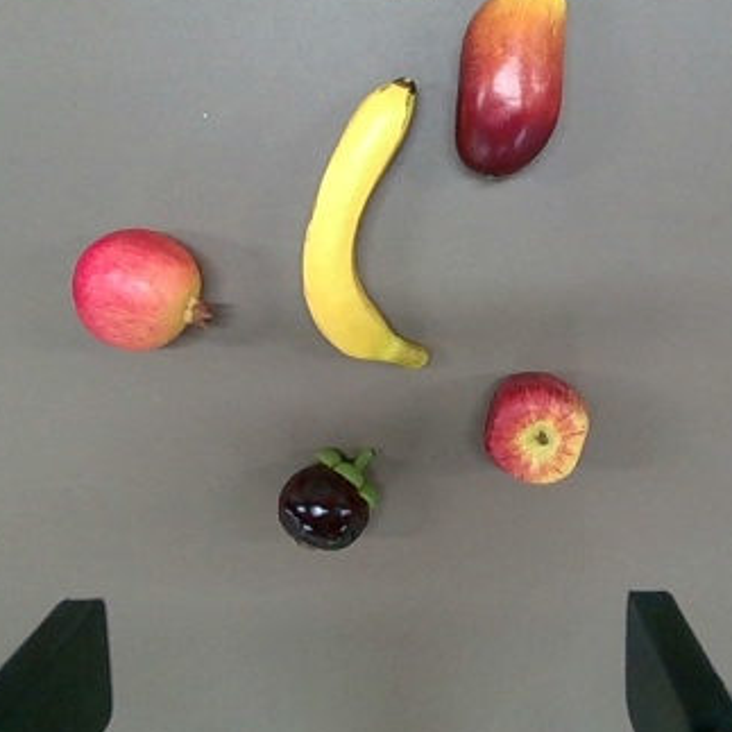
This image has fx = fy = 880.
With the camera turned upside down around its lens axis, which side of the streaked red apple at (535, 431) would the banana at (354, 325) be on, left or right?
(A) right
(B) left
(A) right
If someone pokes the left side of the banana at (354, 325) from the camera's perspective, does it slide closer or farther with respect to the streaked red apple at (535, 431)?
(A) farther
(B) closer
(B) closer
